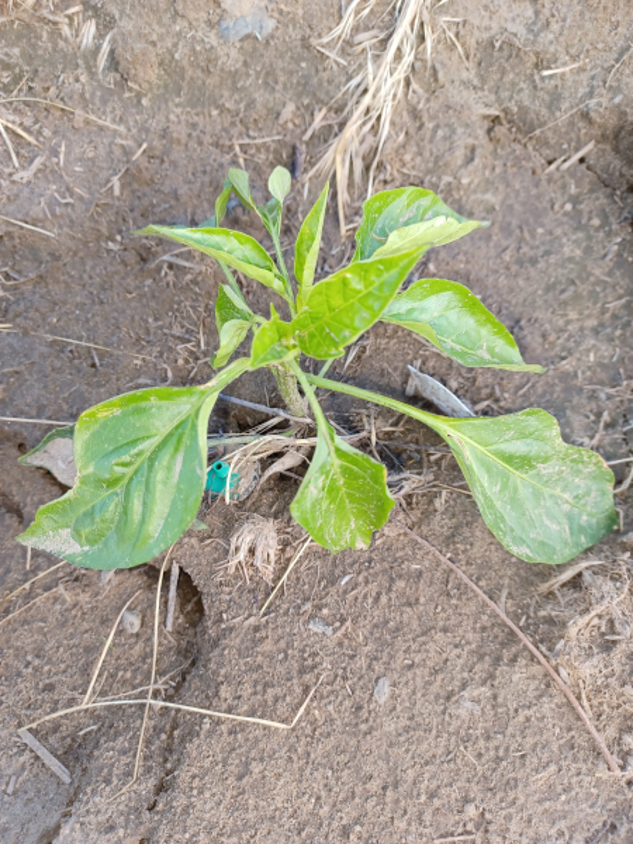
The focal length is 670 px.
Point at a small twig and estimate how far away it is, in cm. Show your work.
Location: (183, 708)
Opposite edges: (23, 727), (304, 711)
Span in pixels = √((304 - 23)² + (727 - 711)²) = 281 px
Real span ≈ 15.1 cm
Depth = focal length · real span / span in pixels = 670 · 15.1 / 281 = 36.0 cm
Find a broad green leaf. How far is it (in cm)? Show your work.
Location: (522, 477)
Opposite edges: (308, 376), (609, 531)
Span in pixels = √((609 - 308)² + (531 - 376)²) = 339 px
Real span ≈ 18.0 cm
Depth = focal length · real span / span in pixels = 670 · 18.0 / 339 = 35.6 cm
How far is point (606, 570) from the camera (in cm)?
35.5
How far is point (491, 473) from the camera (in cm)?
35.7
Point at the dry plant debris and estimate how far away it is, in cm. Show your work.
Location: (253, 547)
Opposite edges: (246, 581), (260, 516)
Span in pixels = √((260 - 246)² + (581 - 516)²) = 66 px
Real span ≈ 3.7 cm
Depth = focal length · real span / span in pixels = 670 · 3.7 / 66 = 37.6 cm
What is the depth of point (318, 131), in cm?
45.7
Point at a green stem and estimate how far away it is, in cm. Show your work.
Location: (384, 401)
Opposite edges: (305, 376), (449, 426)
Span in pixels = √((449 - 305)² + (426 - 376)²) = 152 px
Real span ≈ 8.3 cm
Depth = focal length · real span / span in pixels = 670 · 8.3 / 152 = 36.6 cm
